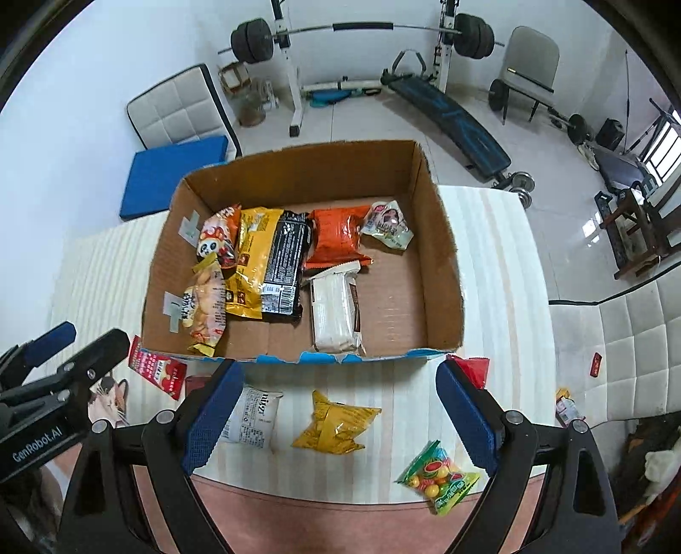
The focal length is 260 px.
Find the depth of pixel (x=184, y=339). About 29.4 cm
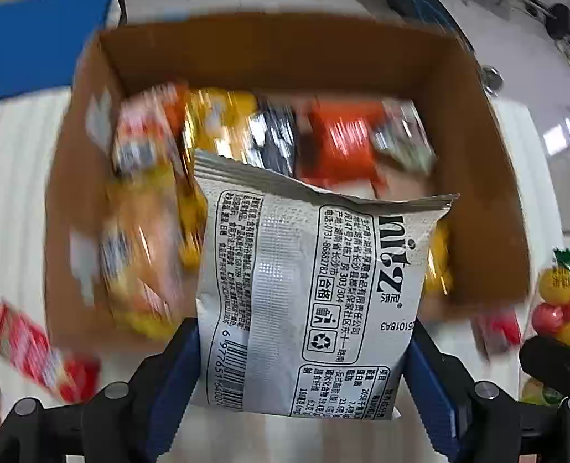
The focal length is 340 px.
Find the depth of pixel (x=368, y=275). About 9.9 cm
